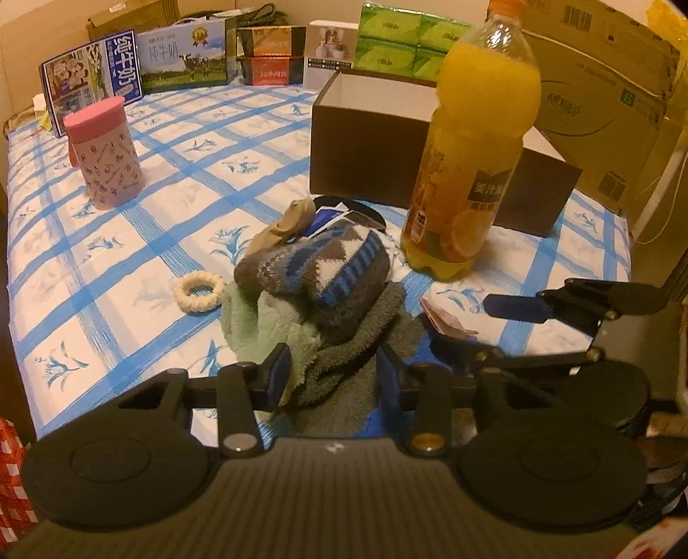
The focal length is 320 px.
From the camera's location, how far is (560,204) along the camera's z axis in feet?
1.12

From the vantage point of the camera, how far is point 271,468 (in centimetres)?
5.2

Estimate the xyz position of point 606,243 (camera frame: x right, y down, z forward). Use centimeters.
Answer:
(45.7, -4.7, 39.2)

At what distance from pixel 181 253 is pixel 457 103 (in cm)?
29.4

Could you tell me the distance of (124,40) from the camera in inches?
21.43

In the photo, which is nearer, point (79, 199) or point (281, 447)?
point (281, 447)

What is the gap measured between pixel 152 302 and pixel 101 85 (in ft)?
2.46

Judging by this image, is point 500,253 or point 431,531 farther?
point 500,253

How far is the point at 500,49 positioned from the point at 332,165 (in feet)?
0.76

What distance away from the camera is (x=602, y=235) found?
1.328ft

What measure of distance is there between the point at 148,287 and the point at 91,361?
95 millimetres

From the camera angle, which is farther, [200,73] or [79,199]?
[200,73]

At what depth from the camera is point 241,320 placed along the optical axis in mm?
208

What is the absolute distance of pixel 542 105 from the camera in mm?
465

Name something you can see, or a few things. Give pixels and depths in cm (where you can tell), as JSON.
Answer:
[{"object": "cream braided ring", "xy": [199, 293]}, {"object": "orange juice bottle", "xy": [472, 142], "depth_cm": 21.8}, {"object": "open brown box", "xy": [369, 159], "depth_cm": 34.8}, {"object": "pink-lidded canister", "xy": [105, 153], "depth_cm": 30.7}]

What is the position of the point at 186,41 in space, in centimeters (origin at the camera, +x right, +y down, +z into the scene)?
(-40.0, -62.3, 63.3)

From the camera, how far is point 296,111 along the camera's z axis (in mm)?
597

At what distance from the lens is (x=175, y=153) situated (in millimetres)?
455
